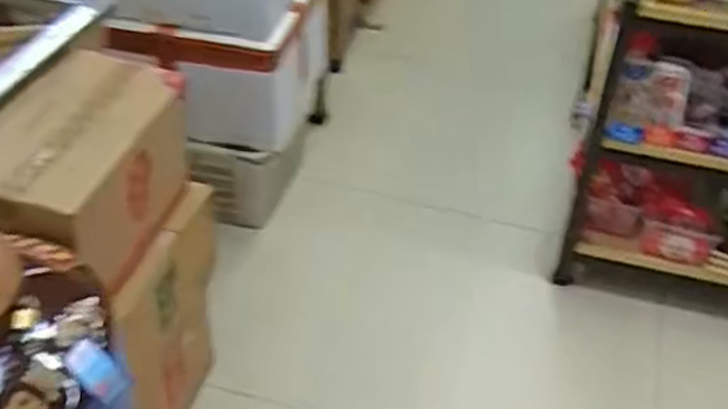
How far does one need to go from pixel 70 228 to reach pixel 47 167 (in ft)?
0.440

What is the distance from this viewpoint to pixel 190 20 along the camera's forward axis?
2.063 m

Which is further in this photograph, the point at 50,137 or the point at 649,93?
the point at 649,93

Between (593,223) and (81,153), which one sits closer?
(81,153)

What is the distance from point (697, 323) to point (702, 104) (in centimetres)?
66.2

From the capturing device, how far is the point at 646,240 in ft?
7.046

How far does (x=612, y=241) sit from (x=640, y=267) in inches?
3.99

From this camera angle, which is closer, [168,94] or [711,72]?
[168,94]

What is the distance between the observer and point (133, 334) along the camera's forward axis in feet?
5.108

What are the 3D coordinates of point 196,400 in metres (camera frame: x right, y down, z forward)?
(-0.367, 0.428, 1.841)

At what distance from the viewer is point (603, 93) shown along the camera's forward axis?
221.5cm

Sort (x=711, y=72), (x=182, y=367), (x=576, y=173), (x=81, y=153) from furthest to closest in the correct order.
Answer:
(x=576, y=173) → (x=711, y=72) → (x=182, y=367) → (x=81, y=153)

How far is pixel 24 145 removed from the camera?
1322mm

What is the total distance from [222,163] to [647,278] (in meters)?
1.190

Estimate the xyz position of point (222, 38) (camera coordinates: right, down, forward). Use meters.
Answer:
(-0.355, -0.416, 2.075)

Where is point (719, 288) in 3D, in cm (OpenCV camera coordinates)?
(95.8, 22.6, 222.1)

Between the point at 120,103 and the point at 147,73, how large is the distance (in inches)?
3.29

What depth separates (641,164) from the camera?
6.795 ft

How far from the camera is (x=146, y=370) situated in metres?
1.572

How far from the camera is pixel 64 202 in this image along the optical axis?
1.249 metres

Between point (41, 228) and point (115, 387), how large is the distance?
29.6cm

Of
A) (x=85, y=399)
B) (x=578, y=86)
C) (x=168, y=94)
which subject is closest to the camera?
(x=85, y=399)

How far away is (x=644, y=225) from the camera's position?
2.155m
